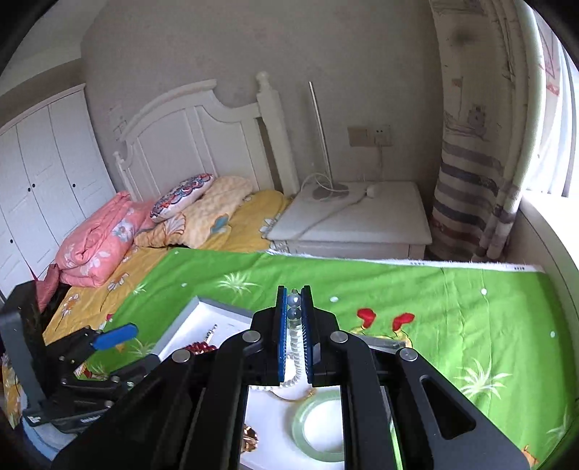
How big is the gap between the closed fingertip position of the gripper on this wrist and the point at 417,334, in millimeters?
189

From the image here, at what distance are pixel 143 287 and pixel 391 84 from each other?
40.39 inches

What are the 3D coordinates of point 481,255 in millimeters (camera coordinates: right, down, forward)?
(451, 39, 384)

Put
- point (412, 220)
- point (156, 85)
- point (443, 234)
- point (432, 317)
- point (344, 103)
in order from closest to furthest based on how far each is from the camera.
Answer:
point (432, 317) < point (443, 234) < point (412, 220) < point (344, 103) < point (156, 85)

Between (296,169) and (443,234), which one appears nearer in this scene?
(443,234)

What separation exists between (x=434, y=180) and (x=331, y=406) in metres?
0.95

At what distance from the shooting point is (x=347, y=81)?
2.296 feet

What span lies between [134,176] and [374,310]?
6.315 ft

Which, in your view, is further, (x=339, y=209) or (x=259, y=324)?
(x=339, y=209)

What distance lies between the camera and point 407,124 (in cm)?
71.6

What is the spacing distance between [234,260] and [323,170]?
70.1cm

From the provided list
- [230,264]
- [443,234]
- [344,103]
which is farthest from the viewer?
[344,103]

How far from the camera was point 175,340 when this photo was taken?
0.27 metres

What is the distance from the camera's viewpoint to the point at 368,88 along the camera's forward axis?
0.69 m

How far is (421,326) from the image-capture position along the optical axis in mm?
223

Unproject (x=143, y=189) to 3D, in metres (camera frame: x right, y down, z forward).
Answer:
(-1.193, -0.399, 1.494)

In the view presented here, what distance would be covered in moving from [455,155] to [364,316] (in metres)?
0.54

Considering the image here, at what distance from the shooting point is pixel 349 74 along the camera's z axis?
2.216 ft

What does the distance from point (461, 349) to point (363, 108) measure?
0.87 metres

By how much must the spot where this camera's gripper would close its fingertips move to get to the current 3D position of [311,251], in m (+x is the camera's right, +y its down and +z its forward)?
(0.065, 0.002, 0.590)

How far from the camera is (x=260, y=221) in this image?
0.87 metres

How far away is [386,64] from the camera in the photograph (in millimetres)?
596

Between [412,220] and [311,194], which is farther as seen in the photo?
[311,194]

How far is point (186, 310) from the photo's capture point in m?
0.30

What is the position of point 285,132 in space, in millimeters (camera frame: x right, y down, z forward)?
(-24, -463, 897)

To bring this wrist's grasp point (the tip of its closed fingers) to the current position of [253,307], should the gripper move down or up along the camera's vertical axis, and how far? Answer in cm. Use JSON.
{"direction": "down", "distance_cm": 6.5}

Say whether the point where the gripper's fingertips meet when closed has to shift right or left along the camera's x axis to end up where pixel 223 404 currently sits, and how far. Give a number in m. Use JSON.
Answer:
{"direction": "left", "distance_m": 0.019}
